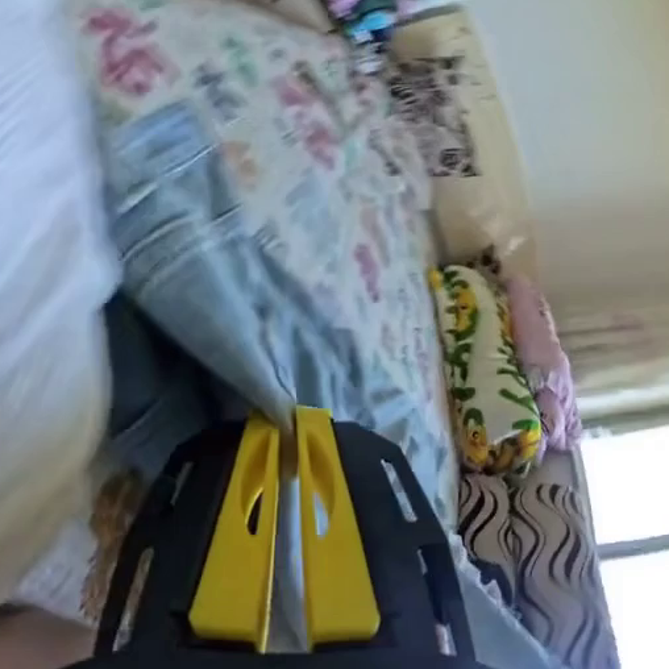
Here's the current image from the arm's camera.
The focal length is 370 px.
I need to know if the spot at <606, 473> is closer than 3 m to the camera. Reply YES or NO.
YES
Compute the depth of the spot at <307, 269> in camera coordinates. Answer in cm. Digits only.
51.8
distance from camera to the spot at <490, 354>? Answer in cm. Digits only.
154.3
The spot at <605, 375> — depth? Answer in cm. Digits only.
187.4
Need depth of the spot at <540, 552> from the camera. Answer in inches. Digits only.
45.9
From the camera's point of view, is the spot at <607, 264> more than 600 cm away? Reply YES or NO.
NO
